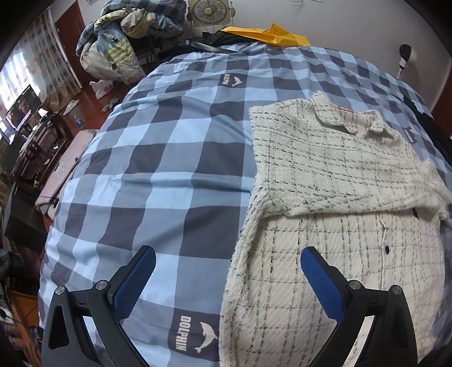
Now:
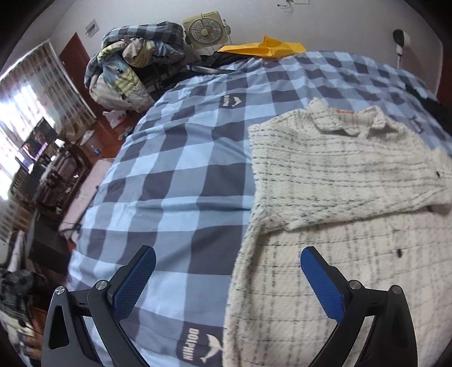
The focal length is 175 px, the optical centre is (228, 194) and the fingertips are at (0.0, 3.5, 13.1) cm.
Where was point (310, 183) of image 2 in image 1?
[311, 172]
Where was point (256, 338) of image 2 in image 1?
[253, 326]
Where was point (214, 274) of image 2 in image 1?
[209, 257]
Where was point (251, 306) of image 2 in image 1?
[249, 292]
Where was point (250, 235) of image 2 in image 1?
[252, 218]
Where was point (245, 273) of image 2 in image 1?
[245, 257]
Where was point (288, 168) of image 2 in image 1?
[290, 154]
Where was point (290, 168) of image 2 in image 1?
[292, 154]
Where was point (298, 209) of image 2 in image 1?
[300, 196]
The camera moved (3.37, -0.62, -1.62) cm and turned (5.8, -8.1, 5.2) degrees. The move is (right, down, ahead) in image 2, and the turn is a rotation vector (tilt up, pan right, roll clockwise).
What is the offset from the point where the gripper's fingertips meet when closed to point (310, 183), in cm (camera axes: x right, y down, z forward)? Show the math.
Match in image 1: (311, 172)
Lens distortion: small
Corrected for the turn = (311, 172) rotated by (-5.8, 8.1, -5.2) degrees = (341, 180)
Disparity in x = 341 - 310 = 31 px
Pixels from centre = 341 - 228 = 113 px
Depth = (focal length · move right - pixels from centre · move ahead) / disparity = (175 · 3.37 - 113 · (-1.62)) / 31 = (589.75 - (-183.06)) / 31 = 772.81 / 31 = 24.9 cm
Right of the camera ≈ 12.7 cm
Down from the camera ≈ -1.8 cm
Offset = (right, down, depth) - fingertips = (12.7, -1.8, 24.9) - (0.0, 3.5, 13.1) = (12.7, -5.3, 11.8) cm
Between the fingers? no
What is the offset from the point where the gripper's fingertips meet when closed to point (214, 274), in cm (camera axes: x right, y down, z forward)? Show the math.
Match in image 1: (209, 257)
Lens distortion: small
Corrected for the turn = (209, 257) rotated by (-5.8, 8.1, -5.2) degrees = (240, 278)
Disparity in x = 240 - 214 = 26 px
Pixels from centre = 240 - 228 = 12 px
Depth = (focal length · move right - pixels from centre · move ahead) / disparity = (175 · 3.37 - 12 · (-1.62)) / 26 = (589.75 - (-19.44)) / 26 = 609.19 / 26 = 23.4 cm
Right of the camera ≈ -2.0 cm
Down from the camera ≈ 11.5 cm
Offset = (right, down, depth) - fingertips = (-2.0, 11.5, 23.4) - (0.0, 3.5, 13.1) = (-2.0, 8.0, 10.3) cm
Between the fingers? no
